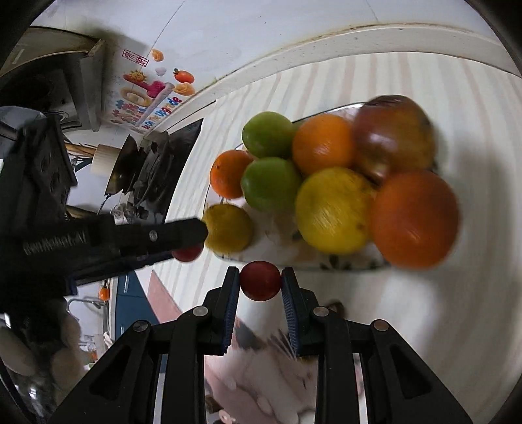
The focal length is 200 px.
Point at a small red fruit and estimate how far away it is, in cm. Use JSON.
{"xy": [260, 277], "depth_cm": 11.5}
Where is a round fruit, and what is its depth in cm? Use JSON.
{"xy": [416, 217], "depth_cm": 6.9}
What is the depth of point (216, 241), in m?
0.198
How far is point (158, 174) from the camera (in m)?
0.496
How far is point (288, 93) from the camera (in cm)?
26.9
